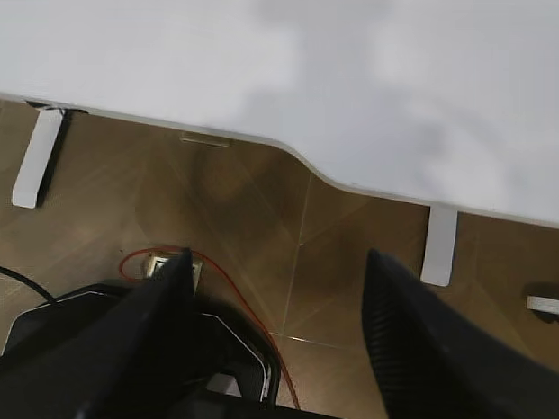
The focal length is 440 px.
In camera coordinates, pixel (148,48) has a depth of 33.2 cm.
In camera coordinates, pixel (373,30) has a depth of 33.1 cm.
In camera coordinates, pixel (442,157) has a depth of 31.3 cm.
